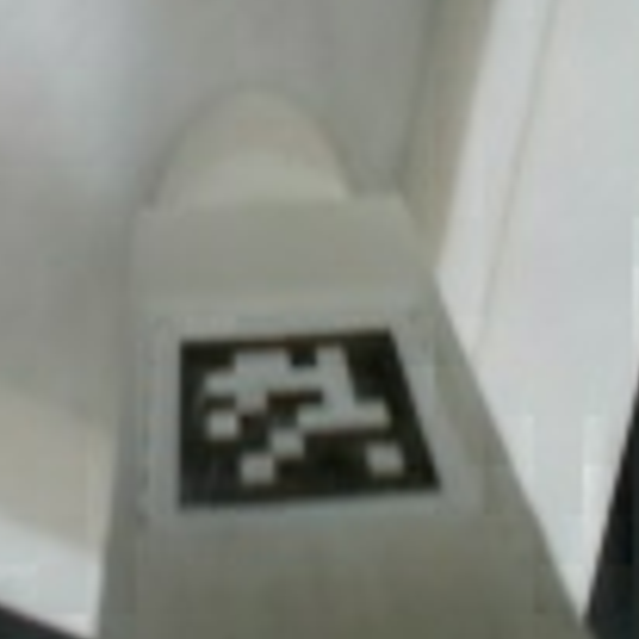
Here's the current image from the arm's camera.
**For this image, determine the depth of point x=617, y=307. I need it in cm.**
12.9 centimetres

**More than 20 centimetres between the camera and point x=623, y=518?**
Nope

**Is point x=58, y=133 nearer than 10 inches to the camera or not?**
Yep

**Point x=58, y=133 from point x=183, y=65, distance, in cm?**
1.9 centimetres

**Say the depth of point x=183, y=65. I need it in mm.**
142 millimetres

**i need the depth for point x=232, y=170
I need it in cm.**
13.4 centimetres

